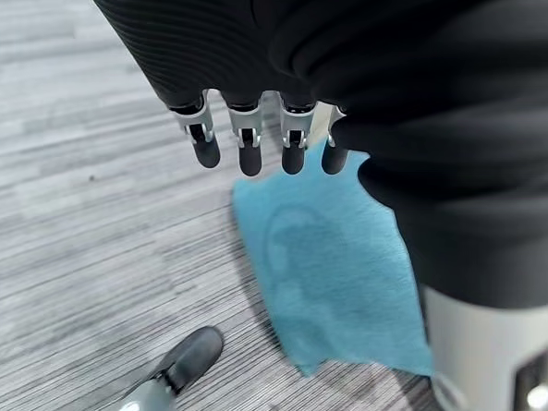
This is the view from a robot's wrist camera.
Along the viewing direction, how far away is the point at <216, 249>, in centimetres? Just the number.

62.9

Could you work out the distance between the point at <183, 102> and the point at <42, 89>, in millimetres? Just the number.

796

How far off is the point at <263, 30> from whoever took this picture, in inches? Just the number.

2.8

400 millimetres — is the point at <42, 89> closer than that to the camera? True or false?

false

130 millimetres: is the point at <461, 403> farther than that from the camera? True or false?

false

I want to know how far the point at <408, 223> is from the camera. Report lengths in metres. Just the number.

0.067

